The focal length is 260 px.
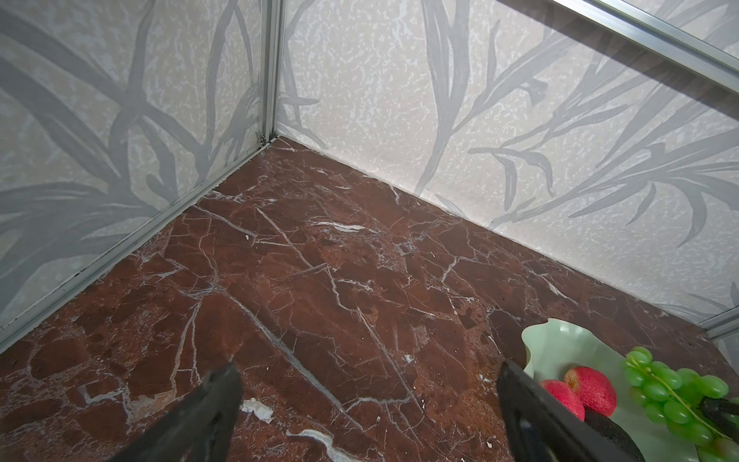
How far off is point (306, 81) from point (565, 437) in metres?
0.627

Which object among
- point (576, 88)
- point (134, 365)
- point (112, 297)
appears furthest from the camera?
point (576, 88)

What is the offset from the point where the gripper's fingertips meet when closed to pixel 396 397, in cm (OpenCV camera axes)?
(3.4, 13.4, 21.2)

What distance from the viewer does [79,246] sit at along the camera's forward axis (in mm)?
321

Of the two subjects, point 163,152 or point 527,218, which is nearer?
point 163,152

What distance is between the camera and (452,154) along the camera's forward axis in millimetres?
576

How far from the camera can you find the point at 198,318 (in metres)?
0.293

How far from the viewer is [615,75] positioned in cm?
43.8

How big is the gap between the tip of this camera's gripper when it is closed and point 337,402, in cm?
22.9

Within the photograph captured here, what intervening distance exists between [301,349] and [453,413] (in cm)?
19.7

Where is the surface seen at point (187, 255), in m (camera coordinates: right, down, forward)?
(-0.236, 0.032, 0.337)

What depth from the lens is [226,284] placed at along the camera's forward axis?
12.97 inches

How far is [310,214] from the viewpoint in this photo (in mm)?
461

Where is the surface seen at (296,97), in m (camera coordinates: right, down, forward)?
(-0.161, -0.277, 0.579)

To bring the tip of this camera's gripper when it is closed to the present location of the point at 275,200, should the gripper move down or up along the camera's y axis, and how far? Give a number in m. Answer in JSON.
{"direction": "up", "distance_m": 0.099}

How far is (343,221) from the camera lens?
47.4 cm

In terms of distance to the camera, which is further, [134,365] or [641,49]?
[641,49]

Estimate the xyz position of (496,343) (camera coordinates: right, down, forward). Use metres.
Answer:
(0.200, 0.165, 0.403)

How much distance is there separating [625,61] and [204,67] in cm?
67.9

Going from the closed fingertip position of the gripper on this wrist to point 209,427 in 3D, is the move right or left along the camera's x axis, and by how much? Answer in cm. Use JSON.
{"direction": "left", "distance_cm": 4.8}

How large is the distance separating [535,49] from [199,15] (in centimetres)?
52.8

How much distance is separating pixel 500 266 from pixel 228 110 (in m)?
0.609

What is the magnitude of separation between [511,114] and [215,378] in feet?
1.946

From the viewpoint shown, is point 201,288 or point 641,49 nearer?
point 201,288

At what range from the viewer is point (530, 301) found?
0.494 meters

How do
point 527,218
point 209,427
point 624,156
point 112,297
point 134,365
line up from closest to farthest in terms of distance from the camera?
1. point 209,427
2. point 134,365
3. point 112,297
4. point 624,156
5. point 527,218

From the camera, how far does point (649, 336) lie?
0.540 meters
